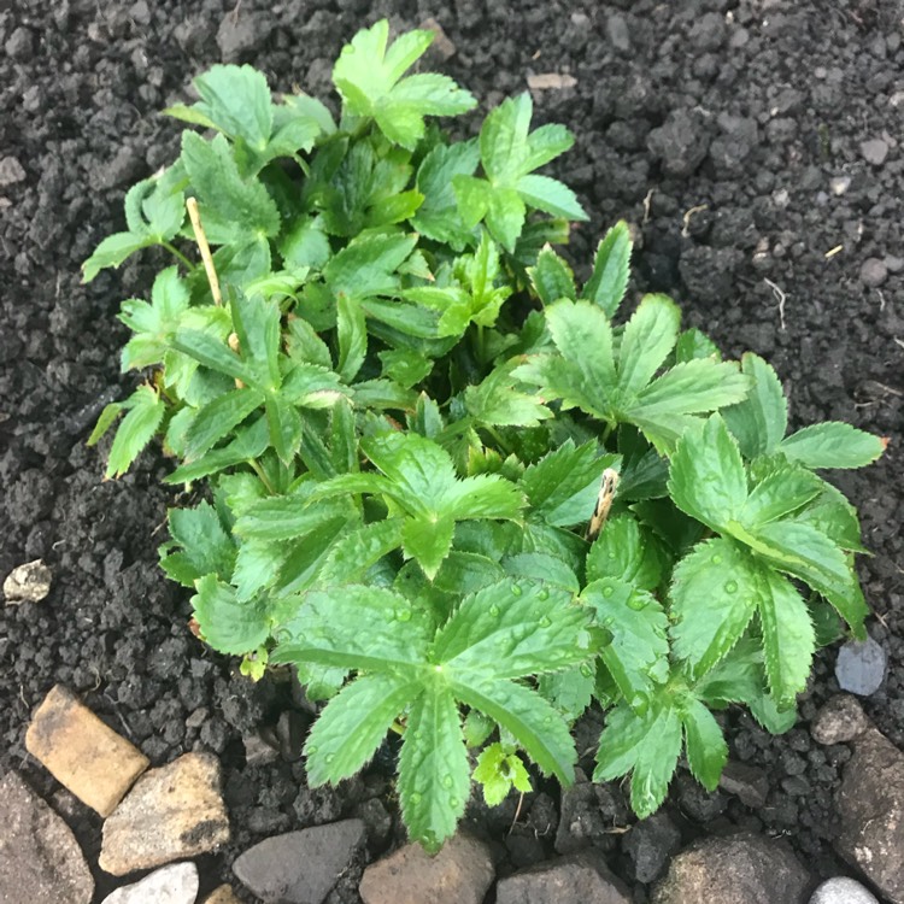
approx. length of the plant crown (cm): 35.0
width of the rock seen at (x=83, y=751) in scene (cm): 3.3
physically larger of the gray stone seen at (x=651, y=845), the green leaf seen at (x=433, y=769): green leaf
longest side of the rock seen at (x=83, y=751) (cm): 5.6
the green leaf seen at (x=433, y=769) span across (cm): 2.5
